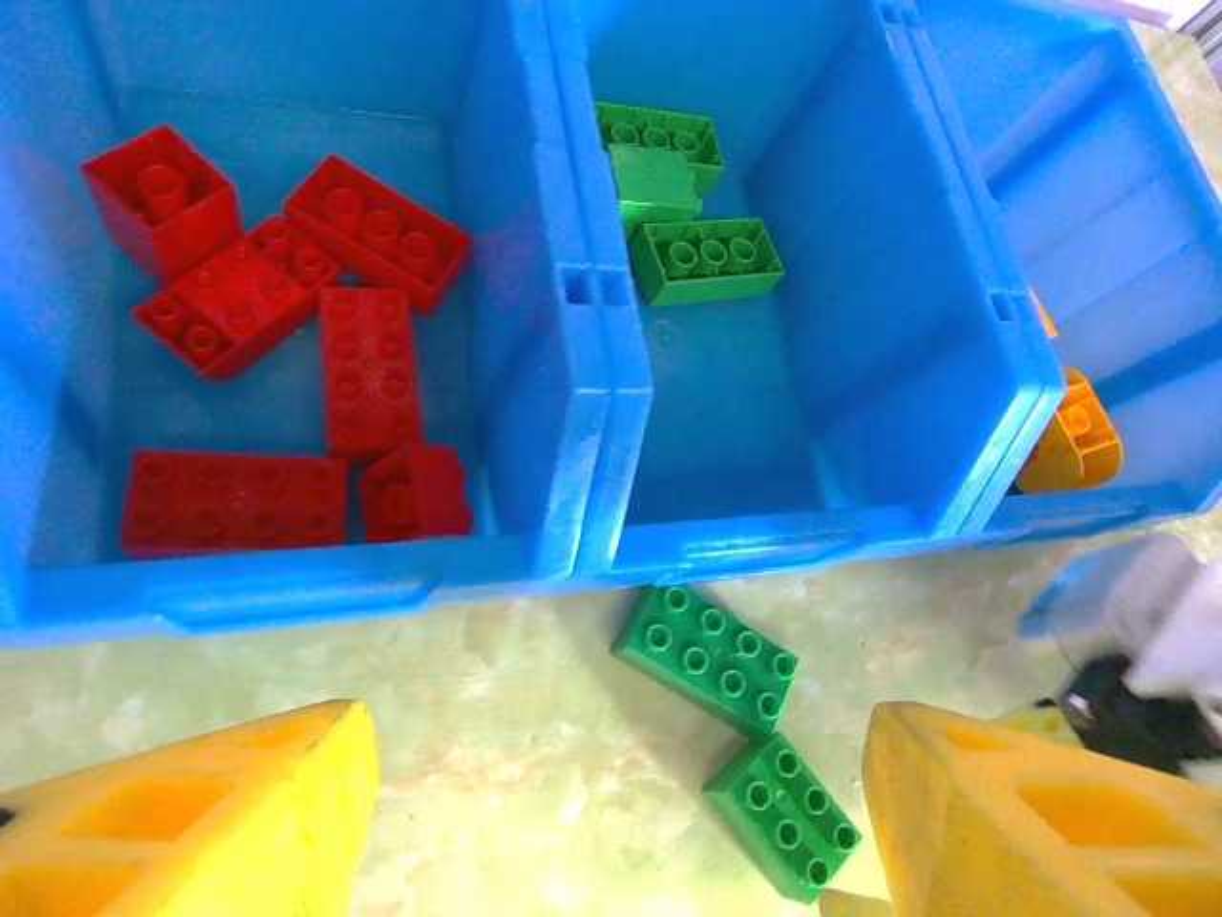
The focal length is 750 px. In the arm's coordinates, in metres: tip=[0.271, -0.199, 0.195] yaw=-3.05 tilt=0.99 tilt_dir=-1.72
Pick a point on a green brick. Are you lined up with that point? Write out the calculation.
Green brick: pixel (766, 793)
Spot straight below the gripper: (434, 760)
Error right in the picture ≈ 0.112 m
Error up in the picture ≈ -0.007 m
Picture right, in the arm's axes = (cos(yaw), sin(yaw)) = (cos(-3.05), sin(-3.05)) = (-0.996, -0.091)
Picture up, in the arm's axes = (-sin(yaw), cos(yaw)) = (0.091, -0.996)
Move = error right · picture right + error up · picture up = 0.112 · (-0.996, -0.091) + (-0.007) · (0.091, -0.996) = (-0.112, -0.003) m
Goal = tip + move = (0.271, -0.199) + (-0.112, -0.003) = (0.159, -0.202) m
Length of the move = √((-0.112)² + (-0.003)²) = 0.112 m
Lined up (within 0.02 m)? 0.112 ≥ 0.02, so no
